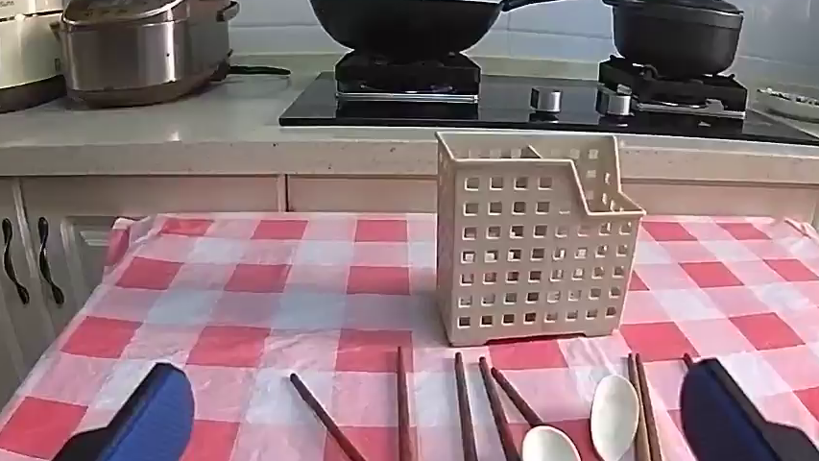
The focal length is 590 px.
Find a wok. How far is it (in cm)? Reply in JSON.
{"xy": [394, 28], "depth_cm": 83.0}
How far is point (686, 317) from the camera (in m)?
0.488
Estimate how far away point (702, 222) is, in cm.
70.6
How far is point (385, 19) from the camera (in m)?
0.819
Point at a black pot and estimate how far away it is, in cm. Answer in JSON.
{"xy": [682, 32], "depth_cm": 85.4}
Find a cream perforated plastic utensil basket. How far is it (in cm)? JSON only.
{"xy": [538, 223], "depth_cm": 41.2}
